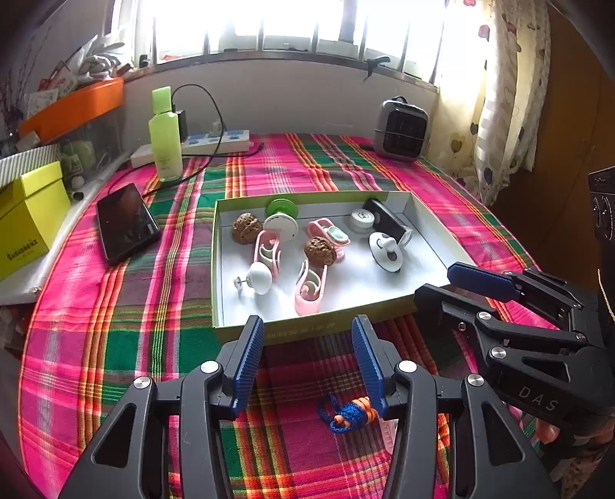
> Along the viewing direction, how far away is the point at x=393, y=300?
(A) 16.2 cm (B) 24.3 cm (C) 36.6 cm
(A)
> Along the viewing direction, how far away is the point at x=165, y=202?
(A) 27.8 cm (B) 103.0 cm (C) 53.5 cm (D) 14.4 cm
(A)
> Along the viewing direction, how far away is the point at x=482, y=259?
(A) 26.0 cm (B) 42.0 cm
(A)
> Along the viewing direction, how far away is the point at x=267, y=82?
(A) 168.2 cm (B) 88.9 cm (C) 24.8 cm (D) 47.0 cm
(D)
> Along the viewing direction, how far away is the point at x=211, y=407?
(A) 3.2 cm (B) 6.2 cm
(B)
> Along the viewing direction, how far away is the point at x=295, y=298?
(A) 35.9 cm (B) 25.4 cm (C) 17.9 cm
(C)
